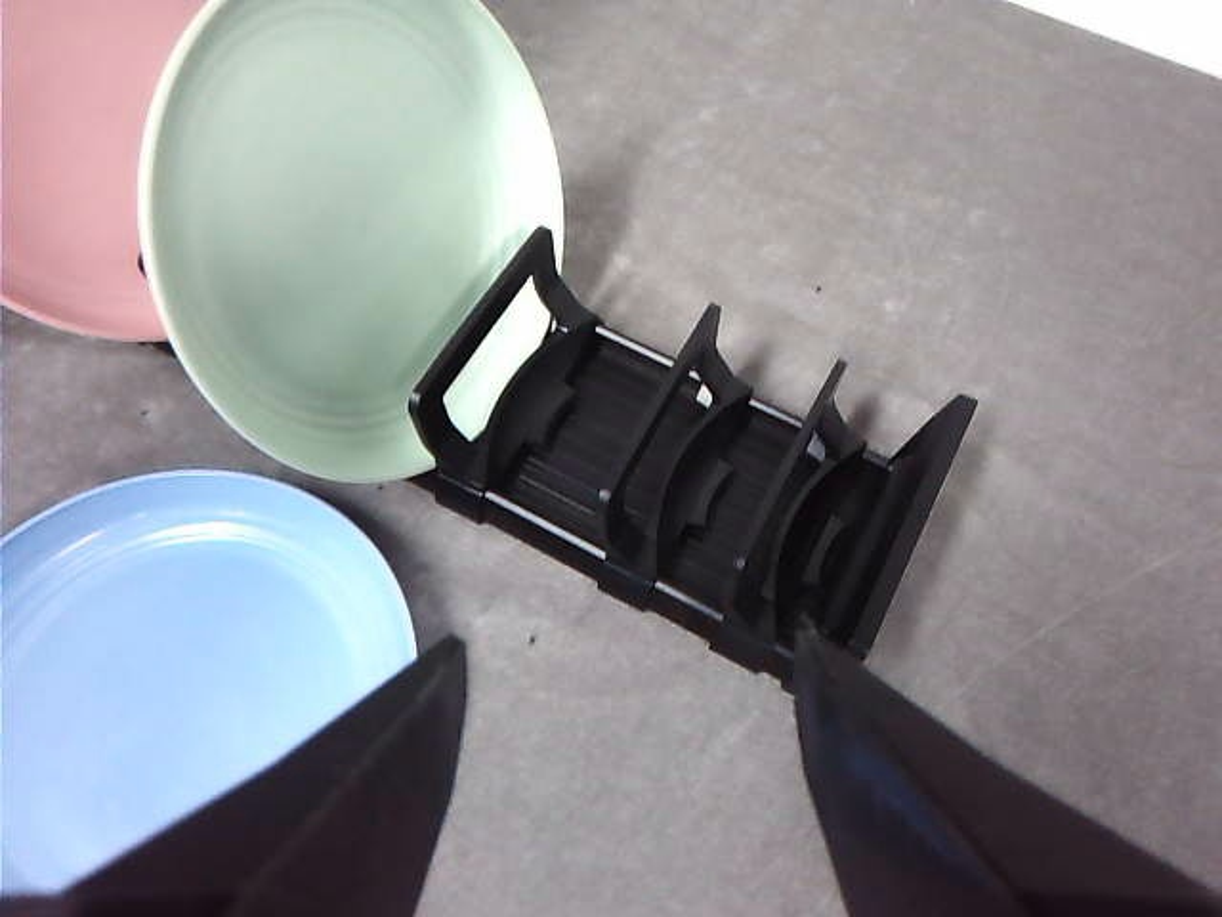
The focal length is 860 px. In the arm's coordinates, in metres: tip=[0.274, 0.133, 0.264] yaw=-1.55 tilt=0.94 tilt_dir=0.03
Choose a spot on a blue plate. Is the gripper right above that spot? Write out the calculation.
Blue plate: pixel (197, 616)
Where the gripper would land: (630, 878)
Gap right in the picture ≈ -0.175 m
Gap up in the picture ≈ 0.092 m
Picture right, in the arm's axes = (cos(yaw), sin(yaw)) = (cos(-1.55), sin(-1.55)) = (0.021, -1.000)
Picture up, in the arm's axes = (-sin(yaw), cos(yaw)) = (1.000, 0.021)
Move = gap right * picture right + gap up * picture up = -0.175 * (0.021, -1.000) + 0.092 * (1.000, 0.021) = (0.088, 0.177) m
New position = tip + move = (0.274, 0.133) + (0.088, 0.177) = (0.362, 0.310) m
Length of the move = sqrt(0.088^2 + 0.177^2) = 0.198 m
Lined up (within 0.02 m)? 0.198 >= 0.02, so no
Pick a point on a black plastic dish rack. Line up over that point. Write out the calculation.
Black plastic dish rack: pixel (652, 511)
Where the gripper would land: (630, 878)
Gap right in the picture ≈ 0.009 m
Gap up in the picture ≈ 0.126 m
Picture right, in the arm's axes = (cos(yaw), sin(yaw)) = (cos(-1.55), sin(-1.55)) = (0.021, -1.000)
Picture up, in the arm's axes = (-sin(yaw), cos(yaw)) = (1.000, 0.021)
Move = gap right * picture right + gap up * picture up = 0.009 * (0.021, -1.000) + 0.126 * (1.000, 0.021) = (0.126, -0.006) m
New position = tip + move = (0.274, 0.133) + (0.126, -0.006) = (0.400, 0.127) m
Length of the move = sqrt(0.126^2 + (-0.006)^2) = 0.126 m
Lined up to begin with (within 0.02 m)? 0.126 >= 0.02, so no
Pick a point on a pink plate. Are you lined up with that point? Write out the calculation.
Pink plate: pixel (83, 58)
Where the gripper would land: (630, 878)
Gap right in the picture ≈ -0.239 m
Gap up in the picture ≈ 0.305 m
Picture right, in the arm's axes = (cos(yaw), sin(yaw)) = (cos(-1.55), sin(-1.55)) = (0.021, -1.000)
Picture up, in the arm's axes = (-sin(yaw), cos(yaw)) = (1.000, 0.021)
Move = gap right * picture right + gap up * picture up = -0.239 * (0.021, -1.000) + 0.305 * (1.000, 0.021) = (0.300, 0.245) m
New position = tip + move = (0.274, 0.133) + (0.300, 0.245) = (0.574, 0.378) m
Length of the move = sqrt(0.300^2 + 0.245^2) = 0.387 m
Lined up (within 0.02 m)? 0.387 >= 0.02, so no
